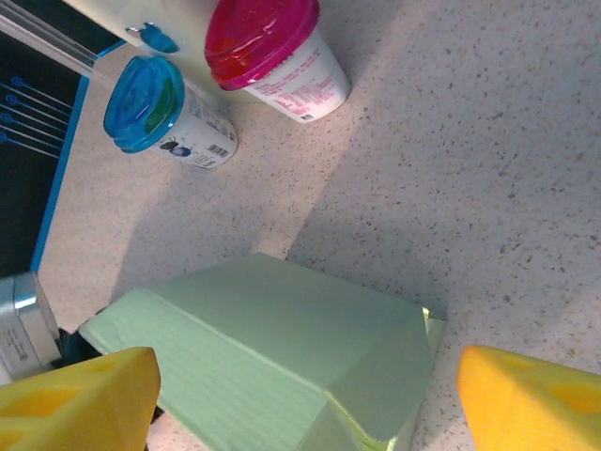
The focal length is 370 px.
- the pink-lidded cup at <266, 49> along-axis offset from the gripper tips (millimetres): 221
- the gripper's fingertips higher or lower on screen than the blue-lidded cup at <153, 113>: lower
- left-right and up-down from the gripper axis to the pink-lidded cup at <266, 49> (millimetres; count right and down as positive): (-28, -72)
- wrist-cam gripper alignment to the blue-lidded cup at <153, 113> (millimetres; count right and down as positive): (-137, -20)
